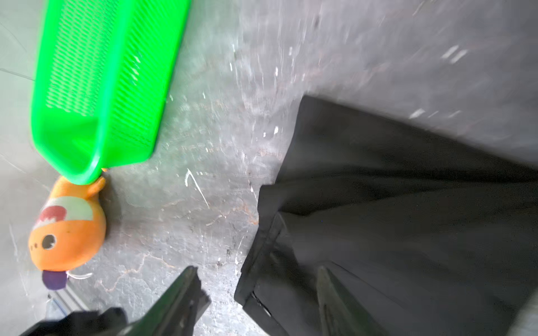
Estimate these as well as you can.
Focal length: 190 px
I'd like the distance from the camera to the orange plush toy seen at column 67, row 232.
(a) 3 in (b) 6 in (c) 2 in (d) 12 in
d
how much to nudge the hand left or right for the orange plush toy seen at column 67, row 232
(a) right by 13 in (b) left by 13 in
b
